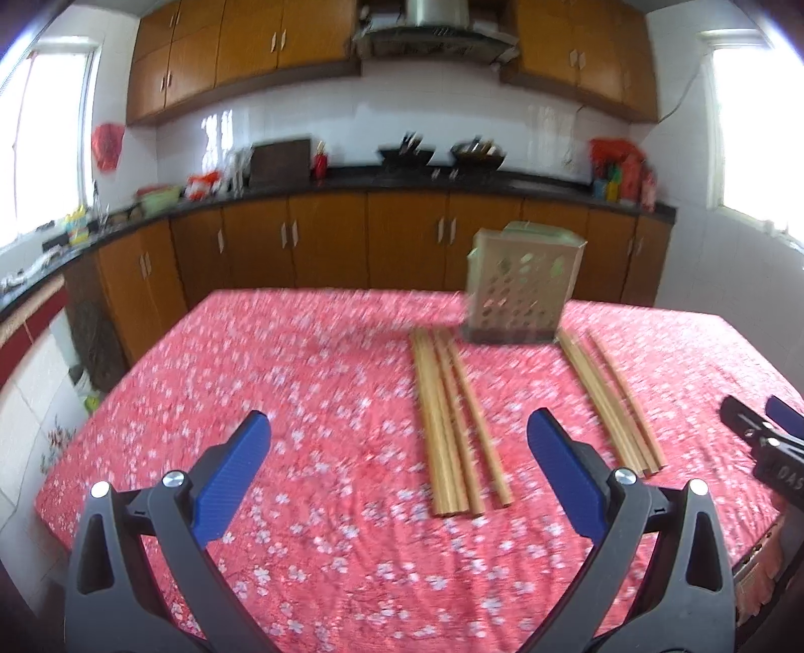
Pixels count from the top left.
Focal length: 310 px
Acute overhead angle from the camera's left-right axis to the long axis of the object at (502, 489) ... 85 deg
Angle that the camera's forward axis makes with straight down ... 61 deg
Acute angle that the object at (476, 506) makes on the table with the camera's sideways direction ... 88 deg
